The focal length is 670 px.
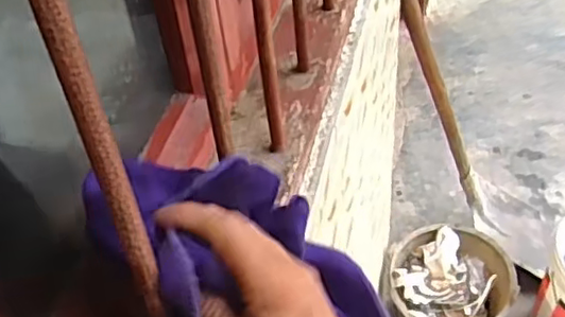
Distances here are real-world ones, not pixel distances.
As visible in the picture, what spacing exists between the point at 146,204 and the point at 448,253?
1.33 metres

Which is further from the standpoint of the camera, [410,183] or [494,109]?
[494,109]

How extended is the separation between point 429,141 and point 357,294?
1.84 m

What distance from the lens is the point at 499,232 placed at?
1.82 metres

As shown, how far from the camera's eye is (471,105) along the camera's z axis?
2.41 m

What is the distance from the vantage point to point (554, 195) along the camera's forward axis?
6.918ft

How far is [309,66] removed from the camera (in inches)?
25.86

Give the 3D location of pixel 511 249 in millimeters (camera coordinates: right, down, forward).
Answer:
(629, 251, 1813)

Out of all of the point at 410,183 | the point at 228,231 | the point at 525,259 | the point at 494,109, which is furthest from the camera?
the point at 494,109

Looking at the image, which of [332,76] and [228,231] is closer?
[228,231]

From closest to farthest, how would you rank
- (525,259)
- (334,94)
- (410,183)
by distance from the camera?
(334,94), (525,259), (410,183)

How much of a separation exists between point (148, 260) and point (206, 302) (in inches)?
2.21

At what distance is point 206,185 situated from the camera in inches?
16.30

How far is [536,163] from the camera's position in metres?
2.21

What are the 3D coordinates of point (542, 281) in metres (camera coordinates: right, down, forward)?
(0.658, 0.312, 1.669)

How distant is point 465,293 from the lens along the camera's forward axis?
1.62 meters

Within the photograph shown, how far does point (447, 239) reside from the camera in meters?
1.64

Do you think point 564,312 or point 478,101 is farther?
point 478,101

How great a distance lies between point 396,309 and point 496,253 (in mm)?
287

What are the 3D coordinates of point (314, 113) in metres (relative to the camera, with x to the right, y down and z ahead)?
(0.030, -0.041, 0.613)

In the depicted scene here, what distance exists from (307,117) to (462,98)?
6.513 feet

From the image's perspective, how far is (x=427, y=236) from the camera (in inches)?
65.67

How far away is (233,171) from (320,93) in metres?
0.23
